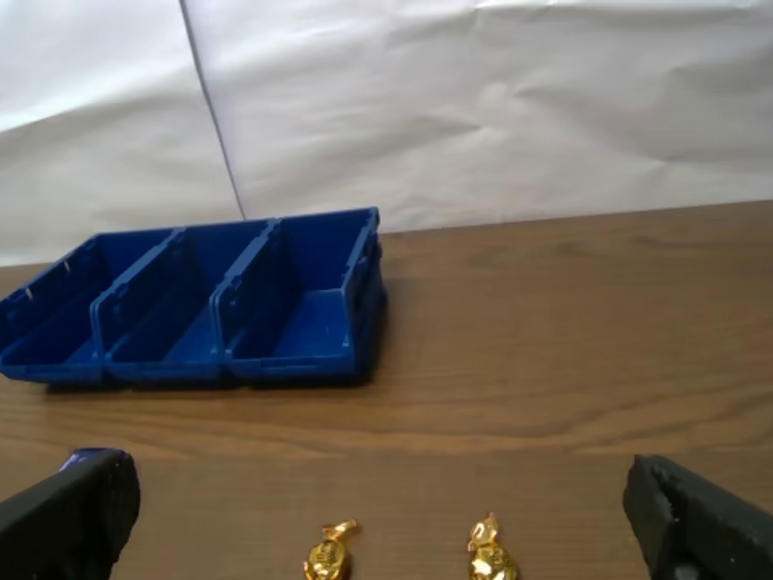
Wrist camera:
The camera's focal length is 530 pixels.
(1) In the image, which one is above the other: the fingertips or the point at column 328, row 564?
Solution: the fingertips
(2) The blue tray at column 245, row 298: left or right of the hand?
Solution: left
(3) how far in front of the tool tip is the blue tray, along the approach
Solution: ~277 millimetres
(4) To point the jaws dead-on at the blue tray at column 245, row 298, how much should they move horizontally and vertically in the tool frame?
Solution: left by 113 millimetres; down by 119 millimetres
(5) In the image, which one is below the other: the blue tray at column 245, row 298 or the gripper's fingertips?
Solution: the gripper's fingertips
